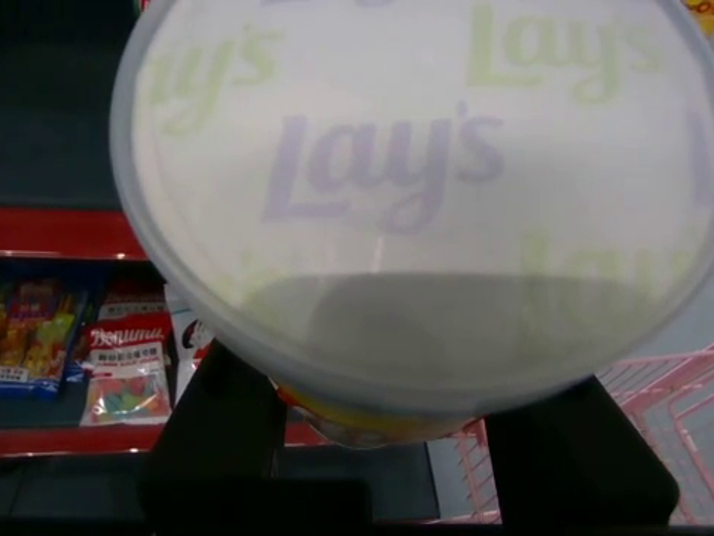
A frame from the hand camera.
Of the two, the spot at pixel (x=54, y=495) and the spot at pixel (x=54, y=389), the one nearest the camera is the spot at pixel (x=54, y=389).
The estimated depth of the spot at pixel (x=100, y=37) from the camera is 58.0 centimeters.
The actual distance between the spot at pixel (x=39, y=288) and the spot at pixel (x=75, y=416) is close to 23.1 centimeters.
The distance from the camera to the spot at pixel (x=58, y=442) is 68.4 centimeters.
